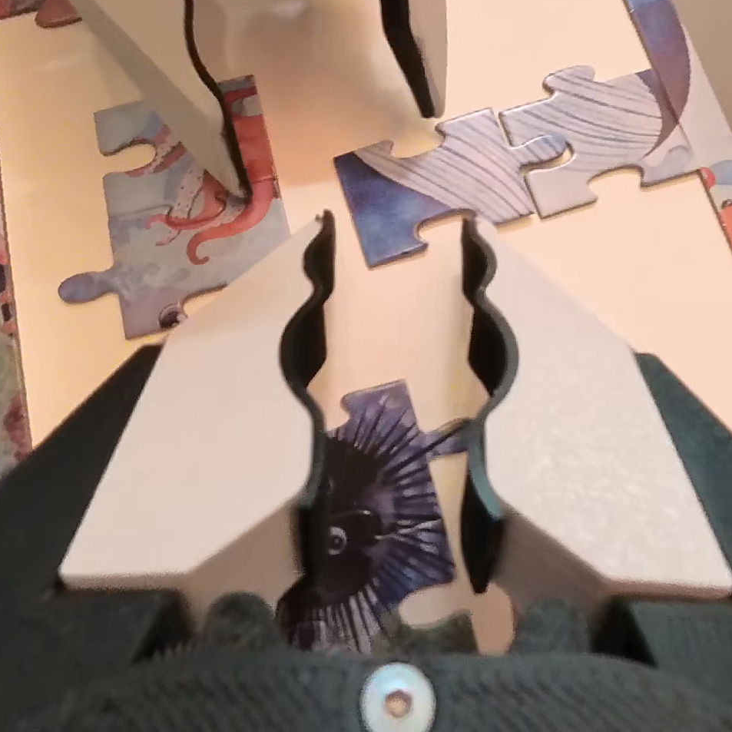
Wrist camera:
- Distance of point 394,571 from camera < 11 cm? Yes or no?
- No.
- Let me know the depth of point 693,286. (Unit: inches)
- About 6 in.
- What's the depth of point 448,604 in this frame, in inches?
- About 6 in.
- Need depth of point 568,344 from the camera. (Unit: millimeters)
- About 93 mm.
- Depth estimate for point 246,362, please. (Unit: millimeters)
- About 92 mm.
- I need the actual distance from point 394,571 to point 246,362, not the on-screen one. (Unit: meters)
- About 0.08 m.
